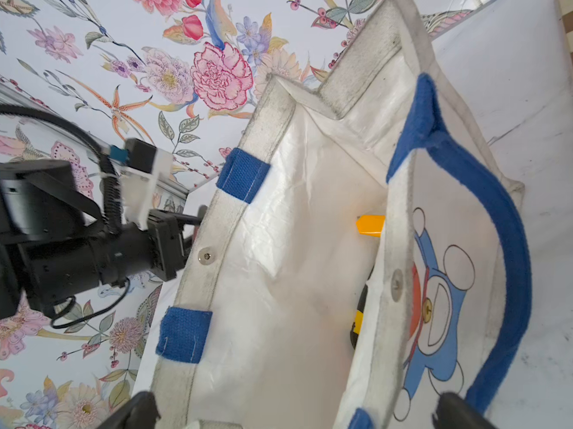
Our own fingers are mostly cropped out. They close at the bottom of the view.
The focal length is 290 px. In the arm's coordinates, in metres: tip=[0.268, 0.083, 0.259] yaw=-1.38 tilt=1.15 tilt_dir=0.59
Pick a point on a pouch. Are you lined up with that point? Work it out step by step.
Pouch: pixel (284, 249)
Going straight down, the gripper lands at: (362, 416)
Offset right in the image ≈ -0.102 m
Offset up in the image ≈ 0.142 m
Image right, in the arm's axes = (cos(yaw), sin(yaw)) = (cos(-1.38), sin(-1.38)) = (0.190, -0.982)
Image up, in the arm's axes = (-sin(yaw), cos(yaw)) = (0.982, 0.190)
Move = offset right × image right + offset up × image up = -0.102 × (0.190, -0.982) + 0.142 × (0.982, 0.190) = (0.120, 0.127) m
Goal = tip + move = (0.268, 0.083) + (0.120, 0.127) = (0.388, 0.210) m
Distance to move = √(0.120² + 0.127²) = 0.175 m
Lined up (within 0.02 m)? 0.175 ≥ 0.02, so no
